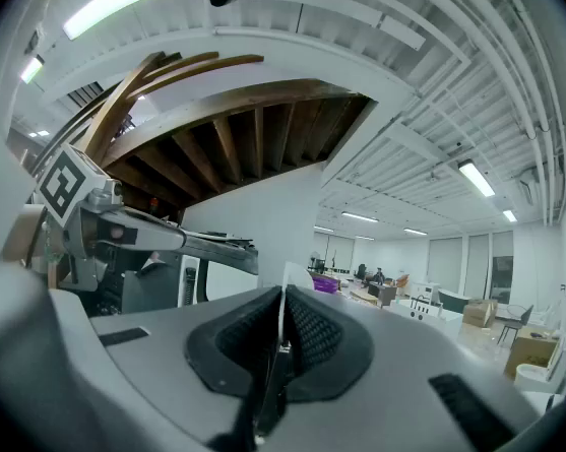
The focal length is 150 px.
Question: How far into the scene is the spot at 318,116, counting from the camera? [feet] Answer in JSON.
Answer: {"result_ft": 4}

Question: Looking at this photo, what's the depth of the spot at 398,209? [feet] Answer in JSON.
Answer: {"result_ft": 11}

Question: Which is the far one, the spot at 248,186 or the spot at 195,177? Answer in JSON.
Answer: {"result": "spot at 248,186"}

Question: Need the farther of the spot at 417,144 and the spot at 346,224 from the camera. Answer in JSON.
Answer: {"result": "spot at 346,224"}

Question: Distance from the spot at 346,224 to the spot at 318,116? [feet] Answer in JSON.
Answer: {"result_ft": 13}

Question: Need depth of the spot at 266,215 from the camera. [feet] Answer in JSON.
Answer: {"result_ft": 7}

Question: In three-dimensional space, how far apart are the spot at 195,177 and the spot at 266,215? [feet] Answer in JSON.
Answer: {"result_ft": 3}

